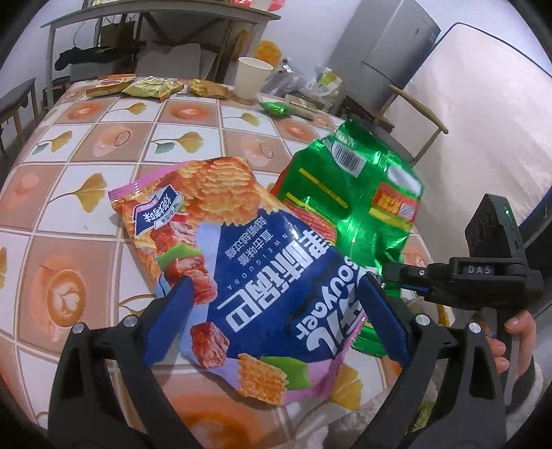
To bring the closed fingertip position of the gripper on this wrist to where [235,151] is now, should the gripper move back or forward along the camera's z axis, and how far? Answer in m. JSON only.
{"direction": "forward", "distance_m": 0.127}

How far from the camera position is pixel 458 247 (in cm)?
96.1

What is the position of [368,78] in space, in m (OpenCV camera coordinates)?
(0.775, -1.212, 1.395)

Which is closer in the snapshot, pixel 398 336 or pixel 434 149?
pixel 398 336

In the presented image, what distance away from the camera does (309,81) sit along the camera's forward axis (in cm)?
132.5

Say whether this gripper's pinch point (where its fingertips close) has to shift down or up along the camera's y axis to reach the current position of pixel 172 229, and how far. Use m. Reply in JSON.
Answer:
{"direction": "up", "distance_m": 0.029}

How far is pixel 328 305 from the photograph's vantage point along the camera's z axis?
105 mm

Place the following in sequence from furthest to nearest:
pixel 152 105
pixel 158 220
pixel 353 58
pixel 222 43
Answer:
pixel 353 58
pixel 222 43
pixel 152 105
pixel 158 220

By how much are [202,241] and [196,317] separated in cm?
4.4

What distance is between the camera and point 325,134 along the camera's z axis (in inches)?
16.76

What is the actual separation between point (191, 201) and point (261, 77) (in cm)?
35.3

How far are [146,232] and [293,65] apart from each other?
229.6 cm

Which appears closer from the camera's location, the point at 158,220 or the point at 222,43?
the point at 158,220

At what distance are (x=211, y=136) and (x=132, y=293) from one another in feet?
0.720

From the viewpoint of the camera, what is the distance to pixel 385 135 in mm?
996

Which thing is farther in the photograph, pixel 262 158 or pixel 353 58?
pixel 353 58

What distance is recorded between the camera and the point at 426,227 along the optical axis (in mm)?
1197

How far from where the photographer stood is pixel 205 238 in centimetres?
11.9

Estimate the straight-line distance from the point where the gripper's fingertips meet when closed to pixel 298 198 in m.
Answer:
0.089

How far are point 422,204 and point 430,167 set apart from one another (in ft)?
0.905

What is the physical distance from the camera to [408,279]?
16.8 centimetres

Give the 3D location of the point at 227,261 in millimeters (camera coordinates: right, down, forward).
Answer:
(-28, 23, 114)

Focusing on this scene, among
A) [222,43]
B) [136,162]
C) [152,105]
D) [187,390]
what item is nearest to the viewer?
[187,390]

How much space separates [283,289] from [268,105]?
36.2 cm

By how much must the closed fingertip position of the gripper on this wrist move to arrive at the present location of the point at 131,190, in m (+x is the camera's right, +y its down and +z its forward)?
(-0.115, -0.058, 0.006)

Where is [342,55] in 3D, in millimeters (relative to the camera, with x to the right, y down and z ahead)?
(621, -1572, 1499)

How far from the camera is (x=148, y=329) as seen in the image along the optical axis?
6.1cm
